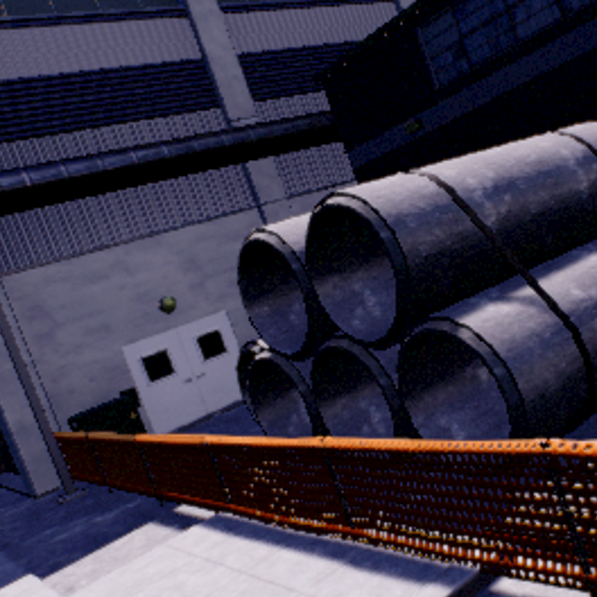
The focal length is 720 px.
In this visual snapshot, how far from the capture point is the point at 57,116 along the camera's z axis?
19315 millimetres

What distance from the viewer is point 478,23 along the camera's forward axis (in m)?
15.1

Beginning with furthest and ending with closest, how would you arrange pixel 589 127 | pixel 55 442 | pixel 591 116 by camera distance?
pixel 55 442, pixel 591 116, pixel 589 127

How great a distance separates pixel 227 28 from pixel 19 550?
15241 mm

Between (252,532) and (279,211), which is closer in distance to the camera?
(252,532)

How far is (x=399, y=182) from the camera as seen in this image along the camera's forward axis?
903cm

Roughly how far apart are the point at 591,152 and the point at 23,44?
48.0ft

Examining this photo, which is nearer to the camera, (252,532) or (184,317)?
(252,532)

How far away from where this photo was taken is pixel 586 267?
8.84 metres

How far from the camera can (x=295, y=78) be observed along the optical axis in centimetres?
2292

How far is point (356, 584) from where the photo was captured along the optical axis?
6522 millimetres

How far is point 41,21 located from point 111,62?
5.92 feet

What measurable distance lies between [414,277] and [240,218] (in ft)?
44.3

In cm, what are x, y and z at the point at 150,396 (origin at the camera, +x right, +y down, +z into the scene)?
(-362, 251, 1952)

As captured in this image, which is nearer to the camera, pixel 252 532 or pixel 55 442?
pixel 252 532

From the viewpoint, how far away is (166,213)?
2030 cm

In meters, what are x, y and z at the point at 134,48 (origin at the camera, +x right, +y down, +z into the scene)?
(-4.22, -6.77, 20.54)

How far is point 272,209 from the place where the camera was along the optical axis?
21627mm

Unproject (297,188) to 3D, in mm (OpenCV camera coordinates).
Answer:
(128, -3372, 22386)

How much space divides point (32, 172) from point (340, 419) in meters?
10.3

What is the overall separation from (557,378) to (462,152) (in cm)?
983

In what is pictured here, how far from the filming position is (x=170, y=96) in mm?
20835

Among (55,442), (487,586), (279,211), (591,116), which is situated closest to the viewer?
(487,586)
